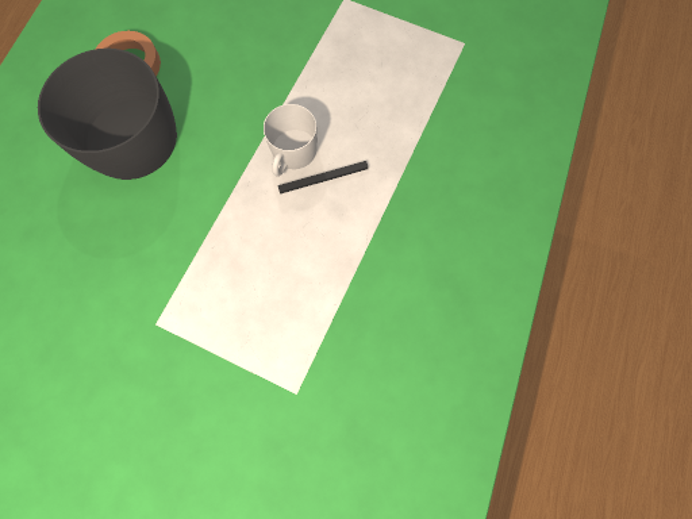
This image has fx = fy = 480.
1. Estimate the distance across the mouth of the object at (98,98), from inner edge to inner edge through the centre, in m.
0.18
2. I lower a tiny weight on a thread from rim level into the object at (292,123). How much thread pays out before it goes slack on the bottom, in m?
0.07
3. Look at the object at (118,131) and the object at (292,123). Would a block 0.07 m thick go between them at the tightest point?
yes
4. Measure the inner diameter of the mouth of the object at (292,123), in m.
0.08
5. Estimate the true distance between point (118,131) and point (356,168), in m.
0.42
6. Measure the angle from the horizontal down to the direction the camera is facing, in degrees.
74
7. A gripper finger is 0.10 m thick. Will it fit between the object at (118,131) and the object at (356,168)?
yes
